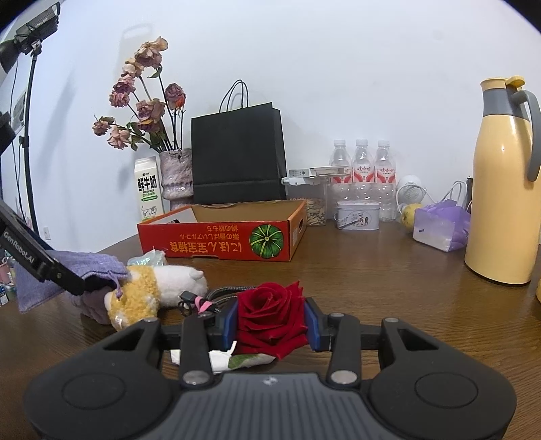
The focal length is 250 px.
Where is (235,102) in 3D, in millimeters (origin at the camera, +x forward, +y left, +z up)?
(688, 111, 442)

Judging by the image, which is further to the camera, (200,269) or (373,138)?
(373,138)

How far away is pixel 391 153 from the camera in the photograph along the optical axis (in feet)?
1.969

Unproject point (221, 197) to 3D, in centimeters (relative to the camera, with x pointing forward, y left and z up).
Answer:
(67.1, 13.8, 12.8)

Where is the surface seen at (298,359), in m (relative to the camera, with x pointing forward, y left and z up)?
(0.201, -0.023, -0.099)

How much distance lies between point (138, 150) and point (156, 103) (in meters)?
0.345

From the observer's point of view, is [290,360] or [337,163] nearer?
[290,360]

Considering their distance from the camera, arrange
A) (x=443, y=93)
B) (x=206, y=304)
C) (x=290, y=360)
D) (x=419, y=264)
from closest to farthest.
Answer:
(x=290, y=360), (x=206, y=304), (x=419, y=264), (x=443, y=93)

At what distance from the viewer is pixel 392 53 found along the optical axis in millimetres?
517

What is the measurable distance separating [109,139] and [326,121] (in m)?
0.631

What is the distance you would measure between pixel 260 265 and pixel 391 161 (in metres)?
0.466

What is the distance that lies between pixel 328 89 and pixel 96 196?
1.059m

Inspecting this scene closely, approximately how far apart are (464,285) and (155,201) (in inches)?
30.45

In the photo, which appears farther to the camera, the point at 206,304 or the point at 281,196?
the point at 281,196

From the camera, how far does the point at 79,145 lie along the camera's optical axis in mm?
897

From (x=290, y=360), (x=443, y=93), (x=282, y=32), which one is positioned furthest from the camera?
(x=282, y=32)

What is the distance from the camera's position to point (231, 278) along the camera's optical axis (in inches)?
14.77

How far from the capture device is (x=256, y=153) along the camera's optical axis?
60.9 centimetres

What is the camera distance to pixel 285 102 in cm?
65.5

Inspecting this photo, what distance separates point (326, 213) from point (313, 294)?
0.385m

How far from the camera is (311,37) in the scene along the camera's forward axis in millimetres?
562

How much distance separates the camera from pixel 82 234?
3.456ft

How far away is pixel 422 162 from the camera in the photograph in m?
0.604
